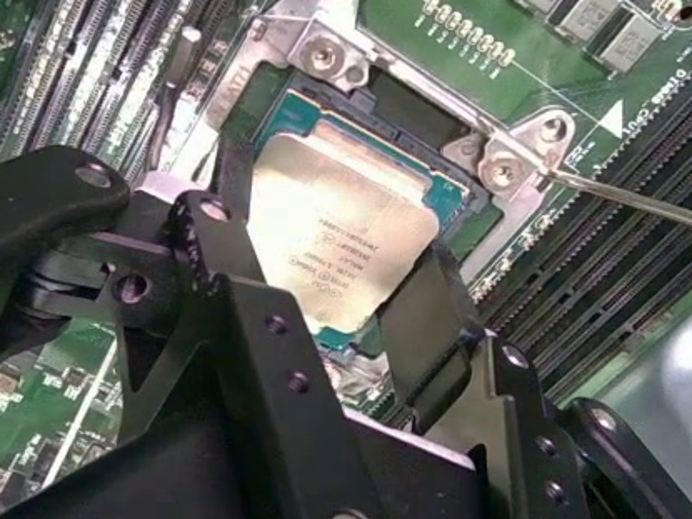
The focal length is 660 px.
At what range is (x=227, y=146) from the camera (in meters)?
0.136

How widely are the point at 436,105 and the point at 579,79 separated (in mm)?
30

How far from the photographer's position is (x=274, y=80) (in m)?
0.139

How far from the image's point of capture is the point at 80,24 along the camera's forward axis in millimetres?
131

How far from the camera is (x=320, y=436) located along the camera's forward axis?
72 millimetres

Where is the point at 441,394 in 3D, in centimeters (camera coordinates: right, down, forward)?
(1.7, 2.5, 12.5)

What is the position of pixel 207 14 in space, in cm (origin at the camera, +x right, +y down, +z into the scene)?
(-2.8, -5.0, 13.2)

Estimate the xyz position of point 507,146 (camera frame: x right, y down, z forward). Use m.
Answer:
(0.034, -0.024, 0.145)

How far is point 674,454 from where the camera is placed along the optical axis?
0.528 ft

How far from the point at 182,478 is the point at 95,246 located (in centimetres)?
4.3

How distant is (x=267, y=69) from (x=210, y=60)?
12 millimetres

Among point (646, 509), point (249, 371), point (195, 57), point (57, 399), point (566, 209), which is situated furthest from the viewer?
point (57, 399)

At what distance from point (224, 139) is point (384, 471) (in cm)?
8.1

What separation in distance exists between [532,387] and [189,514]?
0.226 ft

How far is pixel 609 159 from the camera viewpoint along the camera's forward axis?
15.2cm

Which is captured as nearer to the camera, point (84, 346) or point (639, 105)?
point (639, 105)

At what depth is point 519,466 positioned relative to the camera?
0.291 ft

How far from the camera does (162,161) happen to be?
0.484 feet

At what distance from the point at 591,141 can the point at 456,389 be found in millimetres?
66

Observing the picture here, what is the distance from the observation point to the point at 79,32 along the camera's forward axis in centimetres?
13.2

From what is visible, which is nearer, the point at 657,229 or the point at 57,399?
the point at 657,229

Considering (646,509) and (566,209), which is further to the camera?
(566,209)

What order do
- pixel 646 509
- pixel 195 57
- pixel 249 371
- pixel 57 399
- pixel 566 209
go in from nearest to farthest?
1. pixel 249 371
2. pixel 646 509
3. pixel 195 57
4. pixel 566 209
5. pixel 57 399
